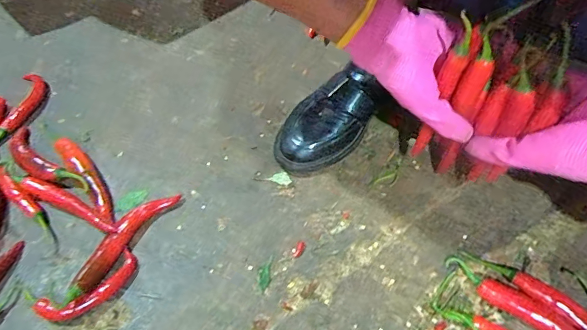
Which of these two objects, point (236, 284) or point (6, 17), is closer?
point (236, 284)

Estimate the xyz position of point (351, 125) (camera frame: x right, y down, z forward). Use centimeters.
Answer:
(6.7, -4.5, 48.7)

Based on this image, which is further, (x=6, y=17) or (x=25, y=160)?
(x=6, y=17)

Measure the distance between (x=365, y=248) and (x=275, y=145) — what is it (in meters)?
0.16

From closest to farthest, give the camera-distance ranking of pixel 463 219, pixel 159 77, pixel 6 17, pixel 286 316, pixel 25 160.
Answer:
pixel 286 316 → pixel 463 219 → pixel 25 160 → pixel 159 77 → pixel 6 17

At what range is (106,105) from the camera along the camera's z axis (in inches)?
23.16

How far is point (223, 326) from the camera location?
401 mm

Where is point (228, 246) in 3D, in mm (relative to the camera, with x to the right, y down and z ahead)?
(-70, 87, 451)

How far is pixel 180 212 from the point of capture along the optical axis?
0.48 m

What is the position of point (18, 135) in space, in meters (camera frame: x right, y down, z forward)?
(-0.357, -0.038, 0.547)

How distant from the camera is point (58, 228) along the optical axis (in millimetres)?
469

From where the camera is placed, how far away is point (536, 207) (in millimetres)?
461

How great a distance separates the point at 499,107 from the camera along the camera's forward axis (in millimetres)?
373

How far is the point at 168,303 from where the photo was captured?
41.4 cm

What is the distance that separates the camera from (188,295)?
0.42 meters

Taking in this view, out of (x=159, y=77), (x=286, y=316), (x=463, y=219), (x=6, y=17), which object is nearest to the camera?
(x=286, y=316)

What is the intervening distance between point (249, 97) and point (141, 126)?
5.90 inches

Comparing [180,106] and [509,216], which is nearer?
[509,216]

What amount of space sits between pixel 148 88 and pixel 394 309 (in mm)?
441

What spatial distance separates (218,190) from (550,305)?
355mm

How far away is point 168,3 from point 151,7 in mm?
31

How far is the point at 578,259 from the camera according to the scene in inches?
16.72

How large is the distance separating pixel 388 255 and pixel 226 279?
168 mm
